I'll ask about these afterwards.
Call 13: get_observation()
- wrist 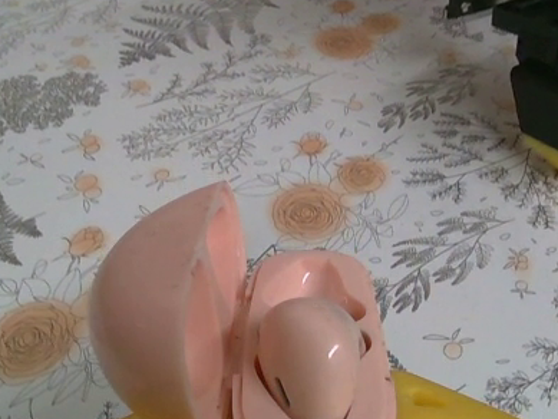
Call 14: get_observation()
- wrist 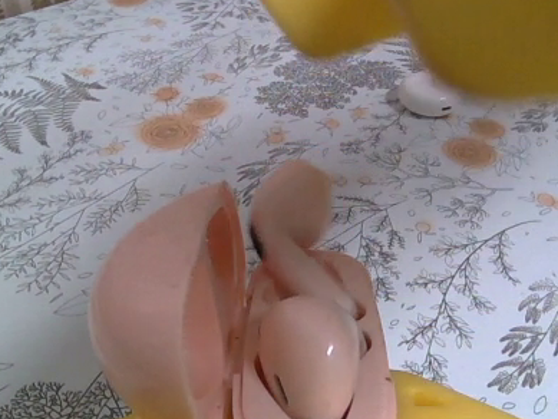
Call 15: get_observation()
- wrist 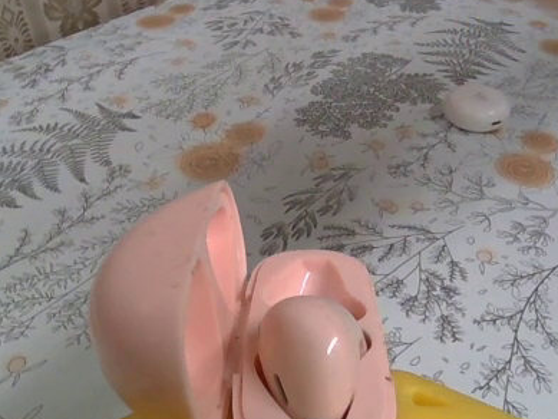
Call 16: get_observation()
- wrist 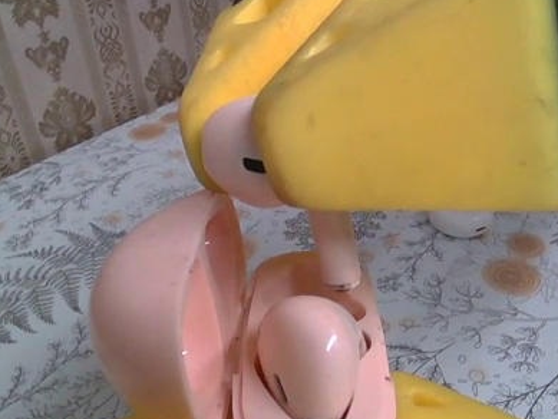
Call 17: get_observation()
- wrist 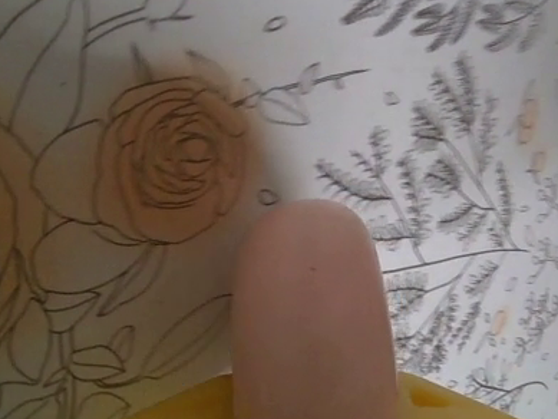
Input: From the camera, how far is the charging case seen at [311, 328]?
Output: Depth: 6.3 centimetres.
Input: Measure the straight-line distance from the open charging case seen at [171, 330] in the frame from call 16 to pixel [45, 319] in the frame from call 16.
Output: 36.3 centimetres
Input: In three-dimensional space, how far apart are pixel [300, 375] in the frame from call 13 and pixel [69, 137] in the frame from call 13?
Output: It's about 32.3 centimetres.
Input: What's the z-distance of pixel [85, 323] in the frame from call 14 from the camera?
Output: Roughly 28.2 centimetres.
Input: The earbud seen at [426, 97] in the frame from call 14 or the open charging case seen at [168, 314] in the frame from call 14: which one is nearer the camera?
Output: The open charging case, by the look of it.
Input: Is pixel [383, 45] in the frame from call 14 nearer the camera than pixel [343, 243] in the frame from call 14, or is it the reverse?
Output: That's pixel [343, 243] in the frame from call 14.
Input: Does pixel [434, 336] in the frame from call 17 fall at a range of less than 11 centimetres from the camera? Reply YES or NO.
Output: NO
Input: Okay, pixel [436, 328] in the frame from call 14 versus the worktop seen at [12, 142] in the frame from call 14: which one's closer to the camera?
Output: Looks like pixel [436, 328] in the frame from call 14.
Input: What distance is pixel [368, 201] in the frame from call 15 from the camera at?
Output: I'd say 36.0 centimetres.
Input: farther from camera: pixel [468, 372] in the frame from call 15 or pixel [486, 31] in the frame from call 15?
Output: Farther: pixel [486, 31] in the frame from call 15
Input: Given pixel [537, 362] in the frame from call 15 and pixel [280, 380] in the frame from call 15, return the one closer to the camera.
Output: The closer one is pixel [280, 380] in the frame from call 15.
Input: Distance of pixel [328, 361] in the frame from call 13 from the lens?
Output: Its depth is about 6.4 centimetres.
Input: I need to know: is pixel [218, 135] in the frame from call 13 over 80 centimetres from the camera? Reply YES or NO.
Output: NO
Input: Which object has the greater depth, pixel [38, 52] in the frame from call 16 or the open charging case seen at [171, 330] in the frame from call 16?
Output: Pixel [38, 52] in the frame from call 16.
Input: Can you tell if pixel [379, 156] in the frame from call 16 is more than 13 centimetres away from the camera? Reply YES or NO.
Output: NO
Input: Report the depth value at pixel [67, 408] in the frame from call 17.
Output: About 8.5 centimetres.
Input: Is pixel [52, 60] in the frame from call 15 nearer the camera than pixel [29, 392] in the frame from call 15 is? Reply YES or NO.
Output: NO
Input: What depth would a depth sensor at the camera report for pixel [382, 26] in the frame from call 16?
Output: That's 6.2 centimetres.
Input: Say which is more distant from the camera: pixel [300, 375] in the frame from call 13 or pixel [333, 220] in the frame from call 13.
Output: It's pixel [333, 220] in the frame from call 13.
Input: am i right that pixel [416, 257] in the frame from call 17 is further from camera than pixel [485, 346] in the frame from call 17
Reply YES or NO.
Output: NO
